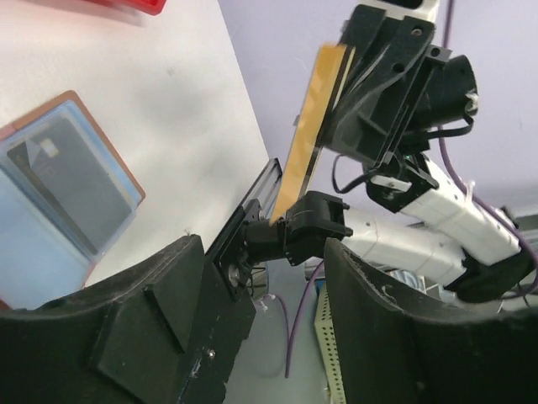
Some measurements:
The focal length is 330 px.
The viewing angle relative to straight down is 72 degrees.
